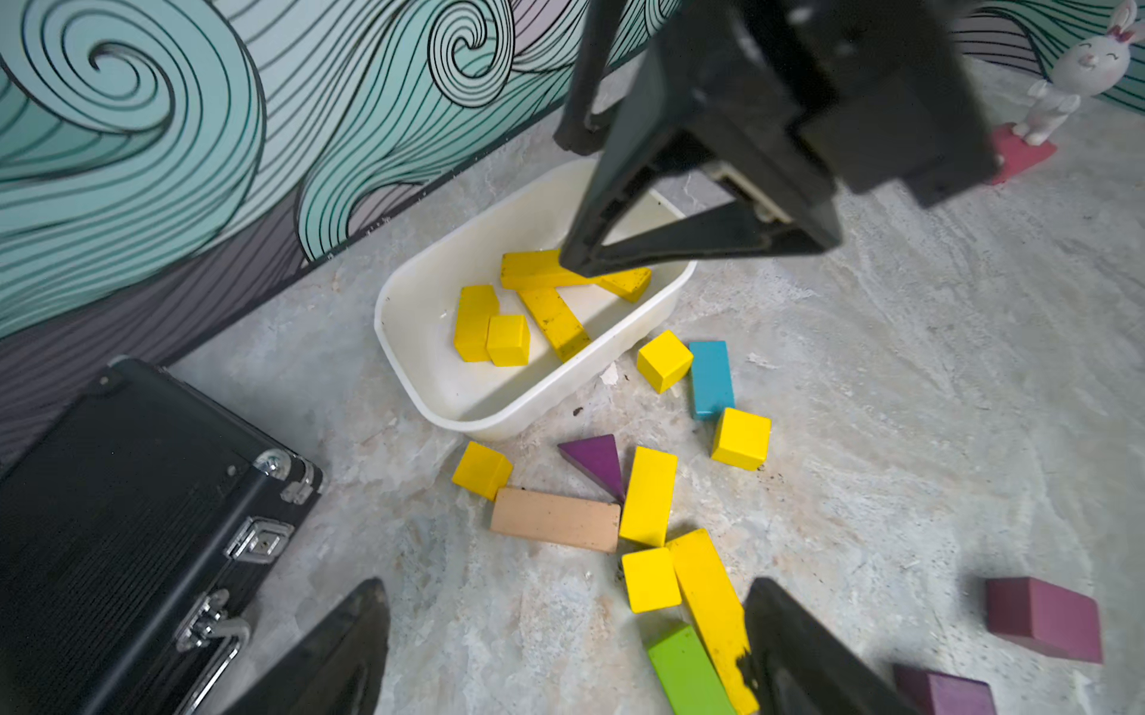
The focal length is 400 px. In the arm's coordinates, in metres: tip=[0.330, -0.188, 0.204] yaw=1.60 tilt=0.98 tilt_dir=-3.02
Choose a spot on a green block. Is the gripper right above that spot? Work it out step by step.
Green block: at (686, 674)
Spot straight below the gripper: (607, 599)
Offset right in the picture: about 0.043 m
Offset up in the picture: about -0.034 m
Picture right, in the arm's axes = (cos(yaw), sin(yaw)) = (cos(1.60), sin(1.60)) = (-0.029, 1.000)
Picture up, in the arm's axes = (-sin(yaw), cos(yaw)) = (-1.000, -0.029)
Move = offset right * picture right + offset up * picture up = 0.043 * (-0.029, 1.000) + (-0.034) * (-1.000, -0.029) = (0.033, 0.044) m
New position = tip + move = (0.330, -0.188) + (0.033, 0.044) = (0.363, -0.144) m
Length of the move = sqrt(0.033^2 + 0.044^2) = 0.055 m
Lined up (within 0.02 m)? 0.055 >= 0.02, so no
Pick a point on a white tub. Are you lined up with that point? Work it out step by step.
White tub: at (483, 400)
Spot straight below the gripper: (607, 599)
Offset right in the picture: about -0.096 m
Offset up in the picture: about 0.138 m
Picture right, in the arm's axes = (cos(yaw), sin(yaw)) = (cos(1.60), sin(1.60)) = (-0.029, 1.000)
Picture up, in the arm's axes = (-sin(yaw), cos(yaw)) = (-1.000, -0.029)
Move = offset right * picture right + offset up * picture up = -0.096 * (-0.029, 1.000) + 0.138 * (-1.000, -0.029) = (-0.135, -0.100) m
New position = tip + move = (0.330, -0.188) + (-0.135, -0.100) = (0.195, -0.288) m
Length of the move = sqrt((-0.135)^2 + (-0.100)^2) = 0.168 m
Lined up (within 0.02 m)? 0.168 >= 0.02, so no
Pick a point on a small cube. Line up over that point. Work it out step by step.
Small cube: at (662, 358)
Spot straight below the gripper: (607, 599)
Offset right in the picture: about 0.051 m
Offset up in the picture: about 0.151 m
Picture right, in the arm's axes = (cos(yaw), sin(yaw)) = (cos(1.60), sin(1.60)) = (-0.029, 1.000)
Picture up, in the arm's axes = (-sin(yaw), cos(yaw)) = (-1.000, -0.029)
Move = offset right * picture right + offset up * picture up = 0.051 * (-0.029, 1.000) + 0.151 * (-1.000, -0.029) = (-0.152, 0.047) m
New position = tip + move = (0.330, -0.188) + (-0.152, 0.047) = (0.178, -0.141) m
Length of the move = sqrt((-0.152)^2 + 0.047^2) = 0.159 m
Lined up to begin with (within 0.02 m)? 0.159 >= 0.02, so no
